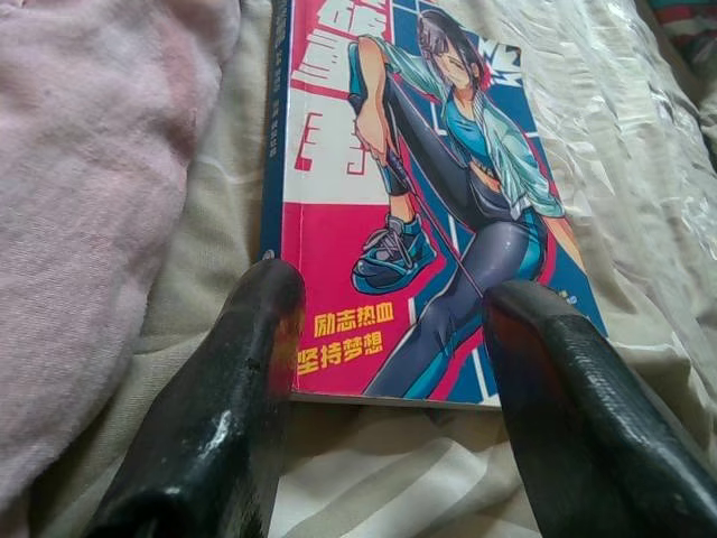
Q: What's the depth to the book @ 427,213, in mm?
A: 160 mm, roughly.
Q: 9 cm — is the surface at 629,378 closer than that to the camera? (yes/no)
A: yes
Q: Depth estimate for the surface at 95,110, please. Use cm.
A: It's roughly 9.4 cm from the lens.
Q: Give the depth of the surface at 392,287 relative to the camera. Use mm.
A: It's roughly 138 mm from the lens.
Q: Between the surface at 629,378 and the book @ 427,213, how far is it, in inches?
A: Close to 4.2 in.
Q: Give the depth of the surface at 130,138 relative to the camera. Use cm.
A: Its depth is about 10.1 cm.
